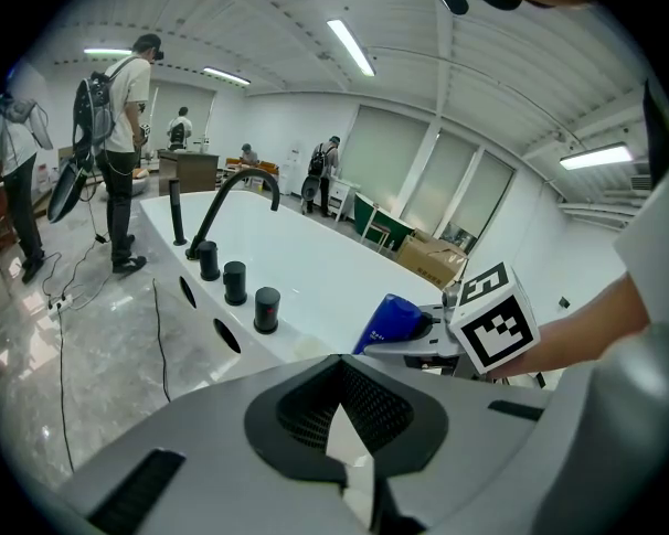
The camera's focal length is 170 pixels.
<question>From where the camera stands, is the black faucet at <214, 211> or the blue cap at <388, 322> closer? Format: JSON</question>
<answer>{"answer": "blue cap"}</answer>
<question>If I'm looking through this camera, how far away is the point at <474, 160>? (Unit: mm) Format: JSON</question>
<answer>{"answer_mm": 2309}</answer>
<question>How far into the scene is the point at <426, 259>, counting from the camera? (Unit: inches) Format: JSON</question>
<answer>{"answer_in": 78.3}</answer>
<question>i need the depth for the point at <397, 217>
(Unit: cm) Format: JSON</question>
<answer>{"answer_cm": 336.9}</answer>
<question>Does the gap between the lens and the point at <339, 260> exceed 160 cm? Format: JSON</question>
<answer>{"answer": false}</answer>
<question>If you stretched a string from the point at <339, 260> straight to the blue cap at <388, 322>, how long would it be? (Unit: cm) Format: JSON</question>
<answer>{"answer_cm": 76.2}</answer>
